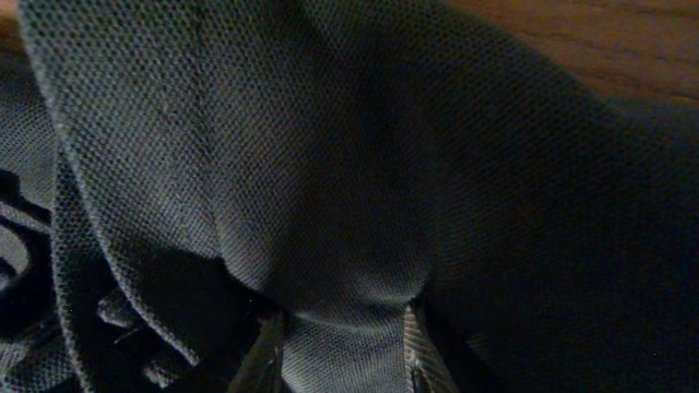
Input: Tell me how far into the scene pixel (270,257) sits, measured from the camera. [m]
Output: 0.079 metres.
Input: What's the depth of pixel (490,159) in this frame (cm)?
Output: 6.7 centimetres.
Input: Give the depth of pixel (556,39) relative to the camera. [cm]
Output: 7.1 centimetres.
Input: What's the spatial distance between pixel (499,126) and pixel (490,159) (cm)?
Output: 0.7 centimetres.
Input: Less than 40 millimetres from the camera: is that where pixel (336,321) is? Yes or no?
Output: No.
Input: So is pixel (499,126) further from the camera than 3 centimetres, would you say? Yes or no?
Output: Yes.
